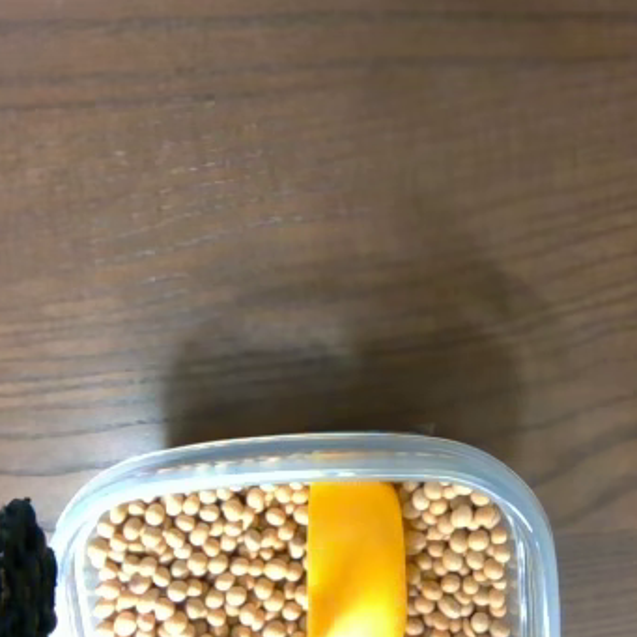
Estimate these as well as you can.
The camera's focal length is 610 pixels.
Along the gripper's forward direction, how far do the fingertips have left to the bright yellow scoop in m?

0.073

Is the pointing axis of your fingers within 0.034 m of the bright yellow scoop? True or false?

False

